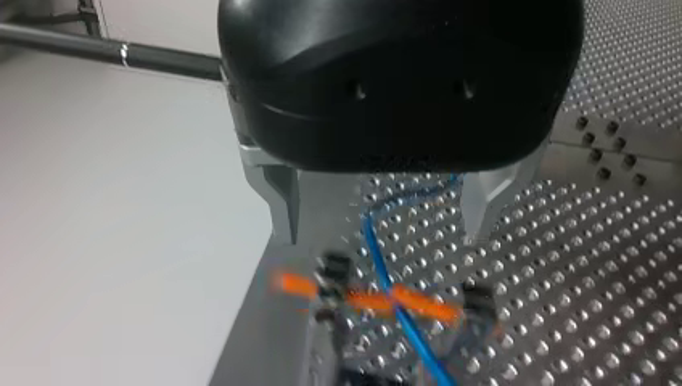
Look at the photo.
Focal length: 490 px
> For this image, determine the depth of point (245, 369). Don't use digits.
Twenty-five centimetres
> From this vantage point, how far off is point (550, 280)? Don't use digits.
Thirty-two centimetres
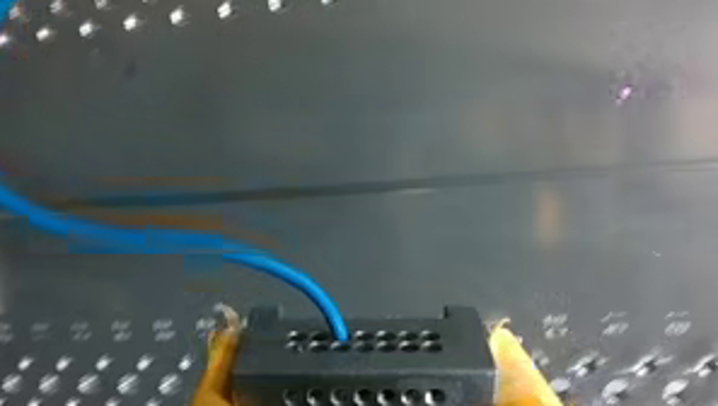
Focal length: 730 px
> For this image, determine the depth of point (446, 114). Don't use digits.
Twenty-six centimetres
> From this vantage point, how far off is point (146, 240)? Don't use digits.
Thirty centimetres
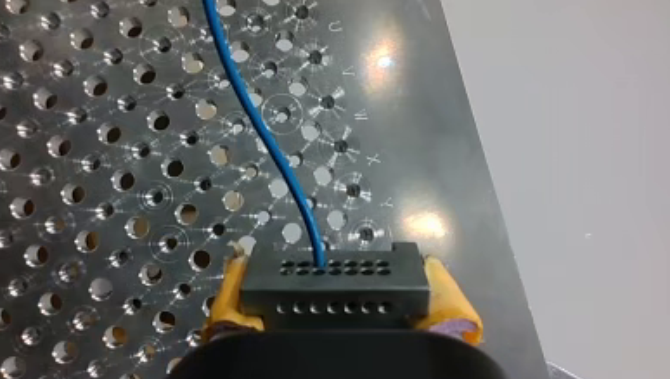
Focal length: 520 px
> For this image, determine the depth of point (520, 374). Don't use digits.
Twenty-three centimetres
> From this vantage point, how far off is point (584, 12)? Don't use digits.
Twenty-five centimetres
